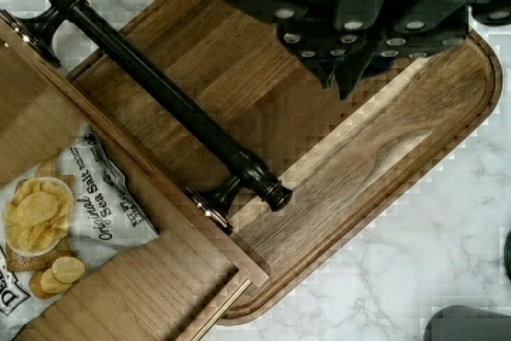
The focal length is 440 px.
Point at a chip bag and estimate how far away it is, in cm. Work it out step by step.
Location: (34, 235)
Edges: (4, 188), (71, 285)
Apparent size = sqrt((71 - 4)^2 + (285 - 188)^2) = 118 px
Actual size: about 10.4 cm
Distance from the camera = focal length * actual size / apparent size = 440 * 10.4 / 118 = 38.8 cm
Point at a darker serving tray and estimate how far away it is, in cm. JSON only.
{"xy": [382, 149], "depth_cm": 43.2}
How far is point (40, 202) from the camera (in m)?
0.379
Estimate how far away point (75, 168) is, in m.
0.385
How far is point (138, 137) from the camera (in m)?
0.443
